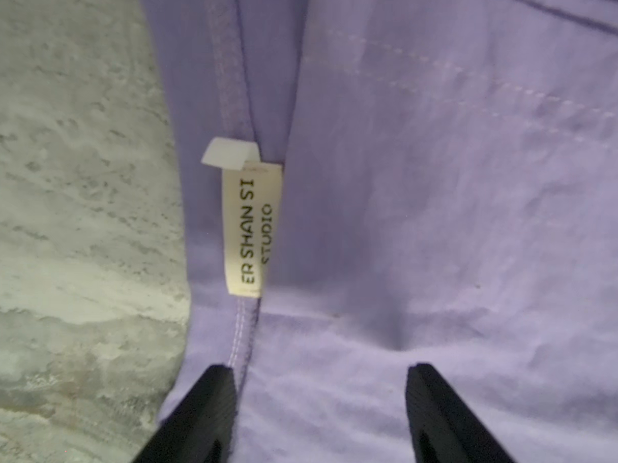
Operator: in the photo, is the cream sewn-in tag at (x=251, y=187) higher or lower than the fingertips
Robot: higher
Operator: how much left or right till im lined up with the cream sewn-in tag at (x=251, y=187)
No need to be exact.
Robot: left by 19 millimeters
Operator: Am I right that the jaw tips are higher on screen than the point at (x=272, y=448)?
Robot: yes
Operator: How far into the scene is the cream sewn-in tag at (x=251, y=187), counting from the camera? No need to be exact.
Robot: 96 millimeters
